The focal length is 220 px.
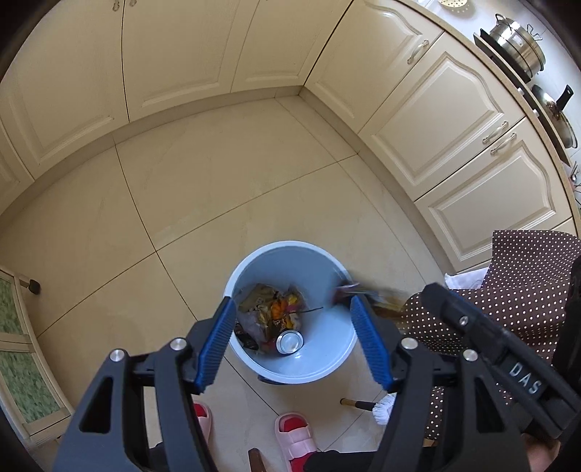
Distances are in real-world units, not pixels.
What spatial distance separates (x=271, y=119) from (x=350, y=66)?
447 millimetres

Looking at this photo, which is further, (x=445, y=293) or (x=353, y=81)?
(x=353, y=81)

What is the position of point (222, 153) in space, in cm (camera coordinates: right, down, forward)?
(-24.7, -31.8, 72.1)

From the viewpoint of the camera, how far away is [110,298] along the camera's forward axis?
1.422 ft

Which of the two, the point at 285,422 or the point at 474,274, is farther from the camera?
the point at 285,422

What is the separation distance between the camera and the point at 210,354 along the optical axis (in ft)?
0.24

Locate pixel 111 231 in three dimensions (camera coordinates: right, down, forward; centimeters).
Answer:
(-52.6, -3.5, 49.1)

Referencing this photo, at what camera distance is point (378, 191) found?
950 mm

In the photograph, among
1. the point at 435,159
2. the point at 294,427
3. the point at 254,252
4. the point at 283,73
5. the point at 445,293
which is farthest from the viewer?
the point at 283,73

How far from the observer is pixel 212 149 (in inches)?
28.02

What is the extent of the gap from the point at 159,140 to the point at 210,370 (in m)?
0.85

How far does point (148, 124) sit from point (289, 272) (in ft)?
2.43

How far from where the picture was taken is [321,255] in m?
0.41

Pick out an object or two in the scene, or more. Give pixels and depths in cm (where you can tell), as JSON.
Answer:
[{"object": "small brush", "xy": [374, 407]}, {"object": "tiled kitchen floor", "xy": [203, 189], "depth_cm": 64.8}, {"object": "upright drink can", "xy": [289, 341], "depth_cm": 46.5}, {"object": "blue waste bin", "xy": [290, 315], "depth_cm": 54.8}]

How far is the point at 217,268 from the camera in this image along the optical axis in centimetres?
58.1

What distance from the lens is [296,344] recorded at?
0.47 metres

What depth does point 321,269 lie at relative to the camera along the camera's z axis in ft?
1.44

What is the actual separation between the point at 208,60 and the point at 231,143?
1.118ft
